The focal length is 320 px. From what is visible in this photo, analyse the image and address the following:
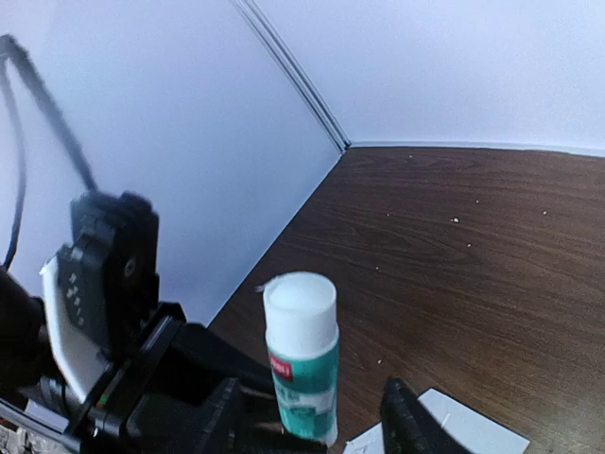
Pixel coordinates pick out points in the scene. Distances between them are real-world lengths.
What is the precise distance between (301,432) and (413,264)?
1.235 ft

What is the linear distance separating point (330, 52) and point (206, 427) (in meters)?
0.688

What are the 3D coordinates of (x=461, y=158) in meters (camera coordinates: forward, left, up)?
(0.531, -0.283, 0.121)

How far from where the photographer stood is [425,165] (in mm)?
575

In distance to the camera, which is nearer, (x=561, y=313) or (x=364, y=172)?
(x=561, y=313)

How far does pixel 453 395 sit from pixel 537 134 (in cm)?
43.5

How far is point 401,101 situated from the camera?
0.599m

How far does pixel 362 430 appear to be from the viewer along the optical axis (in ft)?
1.051

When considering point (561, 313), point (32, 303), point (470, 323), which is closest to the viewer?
point (32, 303)

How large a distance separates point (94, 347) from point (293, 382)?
0.294 feet

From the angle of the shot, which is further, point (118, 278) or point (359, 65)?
point (359, 65)

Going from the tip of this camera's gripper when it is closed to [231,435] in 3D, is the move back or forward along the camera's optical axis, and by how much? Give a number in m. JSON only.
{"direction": "back", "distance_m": 0.019}

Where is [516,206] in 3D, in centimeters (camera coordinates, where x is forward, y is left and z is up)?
(39.8, -30.6, 2.7)

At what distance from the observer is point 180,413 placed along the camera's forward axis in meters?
0.102

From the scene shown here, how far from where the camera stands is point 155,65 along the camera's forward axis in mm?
524

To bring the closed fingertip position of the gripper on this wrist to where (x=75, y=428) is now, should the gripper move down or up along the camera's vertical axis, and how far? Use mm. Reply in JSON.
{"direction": "down", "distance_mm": 27}

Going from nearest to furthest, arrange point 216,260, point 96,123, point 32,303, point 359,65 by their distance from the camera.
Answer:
point 32,303 → point 96,123 → point 359,65 → point 216,260

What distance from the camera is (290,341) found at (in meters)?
0.087

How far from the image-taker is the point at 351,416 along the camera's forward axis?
34.1cm

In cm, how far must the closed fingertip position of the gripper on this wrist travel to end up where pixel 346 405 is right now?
31.8

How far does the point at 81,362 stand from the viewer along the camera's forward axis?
103mm

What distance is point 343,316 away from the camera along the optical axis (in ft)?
1.496

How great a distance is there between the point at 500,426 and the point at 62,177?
28.46 inches

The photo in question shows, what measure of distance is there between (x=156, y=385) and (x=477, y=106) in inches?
23.18

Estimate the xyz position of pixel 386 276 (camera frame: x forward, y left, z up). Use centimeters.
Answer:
(46.3, -11.8, -7.7)

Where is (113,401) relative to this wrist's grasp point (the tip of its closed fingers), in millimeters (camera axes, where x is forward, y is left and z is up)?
(8, 80, -17)
